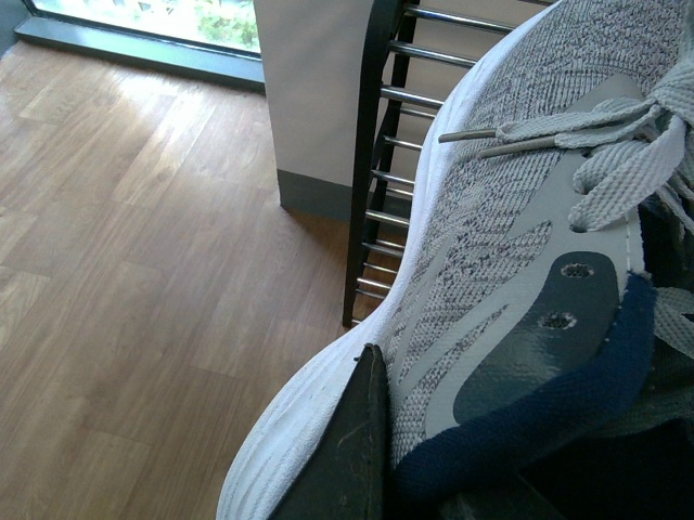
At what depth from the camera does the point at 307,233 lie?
82.2 centimetres

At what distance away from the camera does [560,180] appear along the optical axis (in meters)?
0.090

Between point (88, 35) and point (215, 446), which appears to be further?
point (88, 35)

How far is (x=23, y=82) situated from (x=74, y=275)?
597mm

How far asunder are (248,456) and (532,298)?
0.283ft

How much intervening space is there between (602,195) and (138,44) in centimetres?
124.4

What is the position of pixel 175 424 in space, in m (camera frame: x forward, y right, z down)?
(0.638, -0.254, 0.236)

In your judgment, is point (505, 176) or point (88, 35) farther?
point (88, 35)

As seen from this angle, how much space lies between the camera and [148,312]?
0.728 m

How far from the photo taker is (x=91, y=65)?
3.476ft

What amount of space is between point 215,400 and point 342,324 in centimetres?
23.1

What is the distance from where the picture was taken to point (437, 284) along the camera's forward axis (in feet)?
0.291

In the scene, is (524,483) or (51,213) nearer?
(524,483)

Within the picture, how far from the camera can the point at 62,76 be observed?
1.036m

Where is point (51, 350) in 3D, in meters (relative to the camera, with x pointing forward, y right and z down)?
(0.689, -0.474, 0.137)

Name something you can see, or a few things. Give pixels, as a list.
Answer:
- low window (142, 17)

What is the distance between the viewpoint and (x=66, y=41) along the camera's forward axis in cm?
105.8

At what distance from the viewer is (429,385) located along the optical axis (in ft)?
0.235
